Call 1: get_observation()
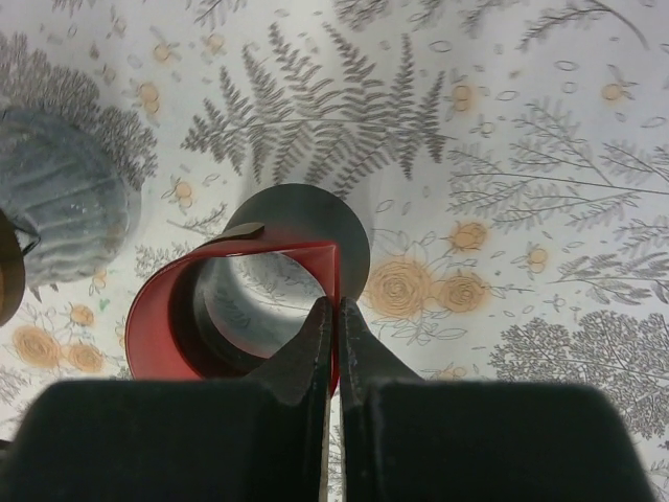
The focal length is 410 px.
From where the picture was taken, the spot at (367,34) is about 218 millimeters away.
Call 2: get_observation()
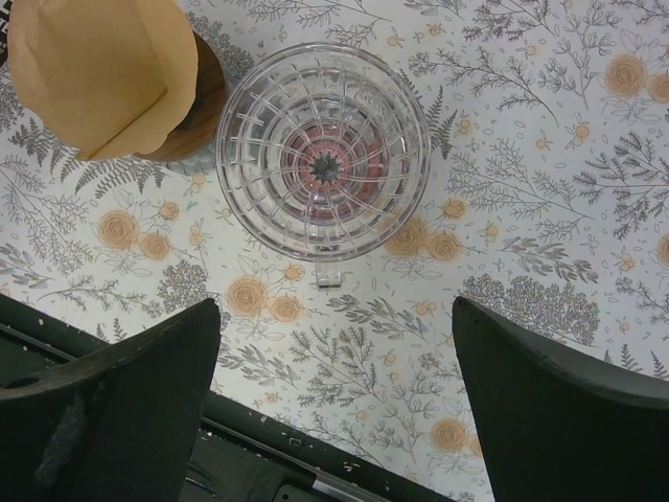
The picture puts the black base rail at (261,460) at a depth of 439 millimeters.
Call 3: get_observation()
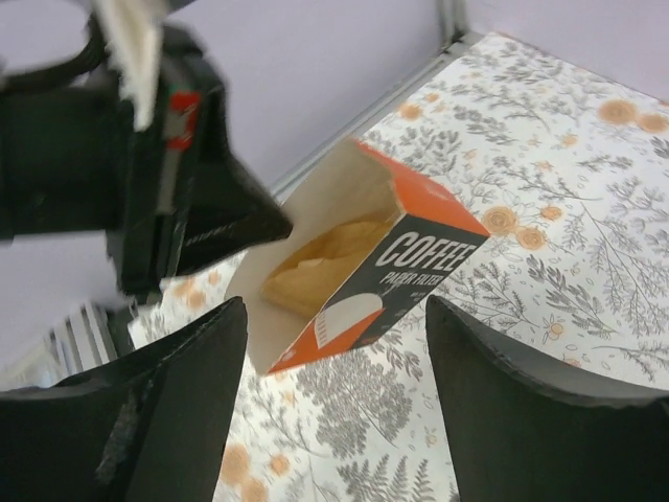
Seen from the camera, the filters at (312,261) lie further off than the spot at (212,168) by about 77 millimeters.
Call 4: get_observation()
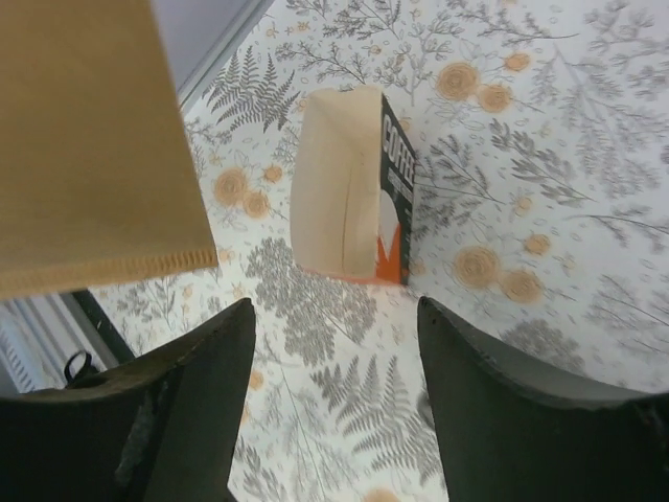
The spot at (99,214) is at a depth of 98 millimeters.
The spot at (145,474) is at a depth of 67 millimeters.
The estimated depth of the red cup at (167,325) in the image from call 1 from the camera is 134 millimeters.
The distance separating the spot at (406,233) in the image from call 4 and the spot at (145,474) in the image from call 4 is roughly 316 millimeters.
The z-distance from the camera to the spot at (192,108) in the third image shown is 128 millimeters.
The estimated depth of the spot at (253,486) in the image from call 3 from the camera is 425 millimeters.
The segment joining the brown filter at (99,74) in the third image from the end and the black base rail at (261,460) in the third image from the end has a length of 389 millimeters.
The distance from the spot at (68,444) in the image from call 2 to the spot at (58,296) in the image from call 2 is 432 millimeters.
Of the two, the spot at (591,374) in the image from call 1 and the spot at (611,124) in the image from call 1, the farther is the spot at (591,374) in the image from call 1.
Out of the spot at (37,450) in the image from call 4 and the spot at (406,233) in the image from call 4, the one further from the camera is the spot at (406,233) in the image from call 4.
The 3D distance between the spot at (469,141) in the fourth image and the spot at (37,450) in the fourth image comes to 396 millimeters.
